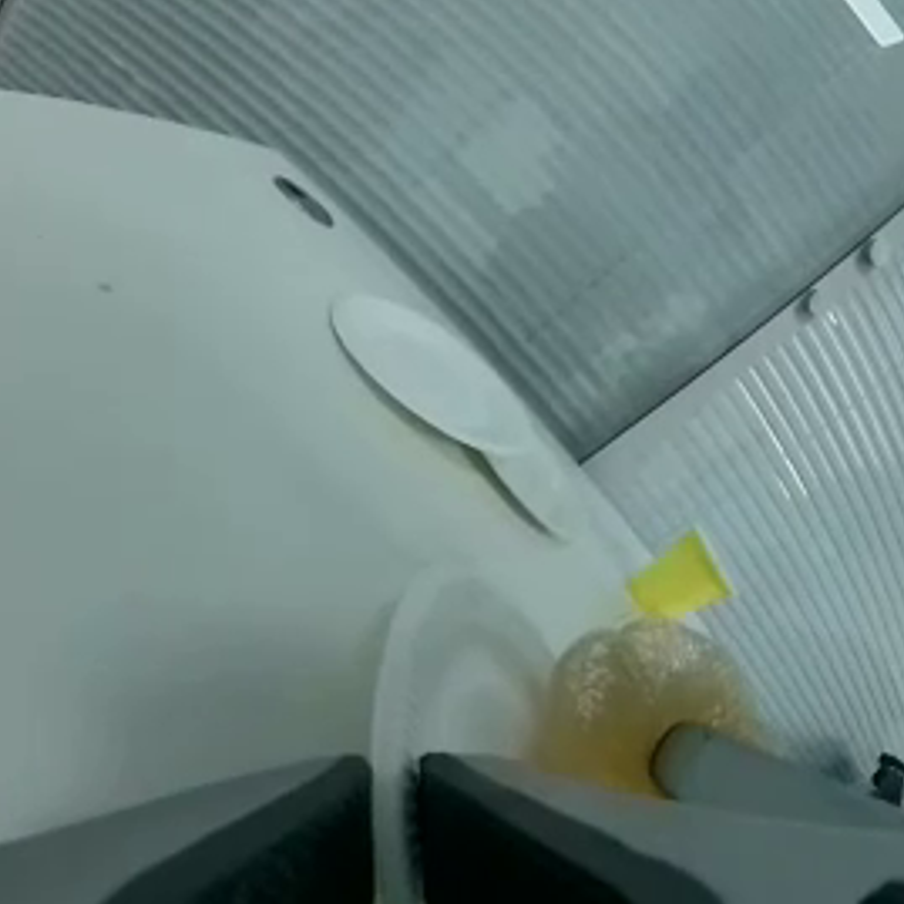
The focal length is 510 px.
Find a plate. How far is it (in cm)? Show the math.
Pixel: (415, 357)
Edge pixels: (341, 300), (527, 449)
Span in pixels = √((527 - 341)² + (449 - 300)²) = 238 px
Real span ≈ 16.5 cm
Depth = focal length · real span / span in pixels = 510 · 16.5 / 238 = 35.4 cm
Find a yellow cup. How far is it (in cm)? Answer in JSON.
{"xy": [683, 579], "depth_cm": 37.0}
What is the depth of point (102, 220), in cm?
18.3
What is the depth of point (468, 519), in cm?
26.6
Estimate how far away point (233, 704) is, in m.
0.115
